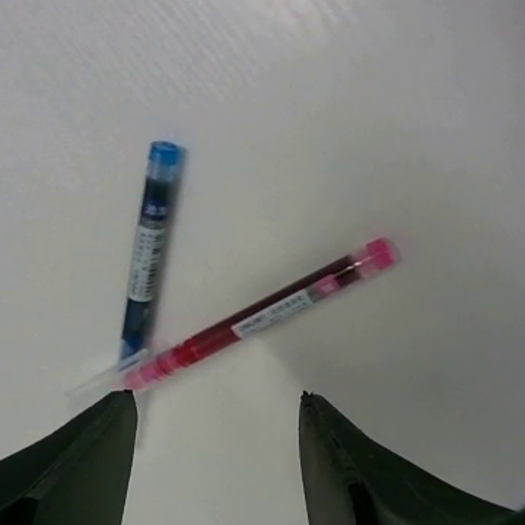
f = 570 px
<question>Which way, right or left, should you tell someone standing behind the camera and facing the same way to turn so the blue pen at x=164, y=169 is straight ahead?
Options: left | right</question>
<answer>left</answer>
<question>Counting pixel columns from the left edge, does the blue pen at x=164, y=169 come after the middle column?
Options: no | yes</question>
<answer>no</answer>
